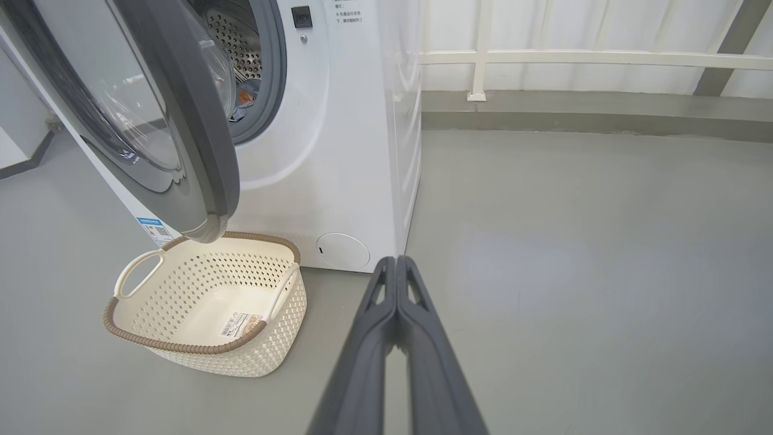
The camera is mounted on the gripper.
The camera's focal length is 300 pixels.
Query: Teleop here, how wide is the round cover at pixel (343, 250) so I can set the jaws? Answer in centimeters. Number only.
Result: 10.3
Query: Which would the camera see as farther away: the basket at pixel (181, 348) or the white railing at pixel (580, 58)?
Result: white railing
